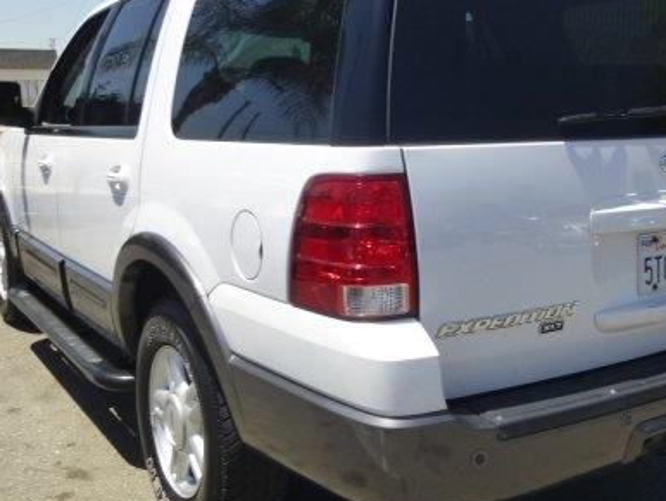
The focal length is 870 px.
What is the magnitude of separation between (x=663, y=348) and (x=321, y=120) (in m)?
1.27

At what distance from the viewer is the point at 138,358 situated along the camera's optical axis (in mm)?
3289

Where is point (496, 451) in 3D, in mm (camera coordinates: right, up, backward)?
(406, -500, -2153)

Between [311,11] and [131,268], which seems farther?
[131,268]

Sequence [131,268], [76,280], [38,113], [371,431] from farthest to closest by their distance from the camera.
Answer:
[38,113]
[76,280]
[131,268]
[371,431]

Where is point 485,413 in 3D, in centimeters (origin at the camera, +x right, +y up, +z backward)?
(39, -41, -220)

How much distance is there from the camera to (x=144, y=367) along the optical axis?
129 inches

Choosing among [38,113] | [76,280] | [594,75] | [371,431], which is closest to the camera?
[371,431]

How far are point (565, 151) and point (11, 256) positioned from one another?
4.11 m

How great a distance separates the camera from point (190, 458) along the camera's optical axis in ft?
9.97

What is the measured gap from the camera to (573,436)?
224 cm

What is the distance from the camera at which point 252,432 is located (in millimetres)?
2528

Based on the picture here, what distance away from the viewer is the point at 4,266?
5.87 m

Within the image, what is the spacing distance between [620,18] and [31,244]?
3.43m

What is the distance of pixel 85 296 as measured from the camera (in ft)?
13.1

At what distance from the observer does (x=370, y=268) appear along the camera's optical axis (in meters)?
2.15

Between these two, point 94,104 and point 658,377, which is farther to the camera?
point 94,104

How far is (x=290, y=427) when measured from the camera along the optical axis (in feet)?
7.68

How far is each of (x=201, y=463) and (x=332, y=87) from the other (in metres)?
1.38

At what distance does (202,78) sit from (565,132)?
4.25ft

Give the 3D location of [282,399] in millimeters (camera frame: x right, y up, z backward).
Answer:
(-132, -395, -2343)

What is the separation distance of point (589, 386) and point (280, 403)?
0.85 meters

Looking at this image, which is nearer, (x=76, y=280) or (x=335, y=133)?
(x=335, y=133)
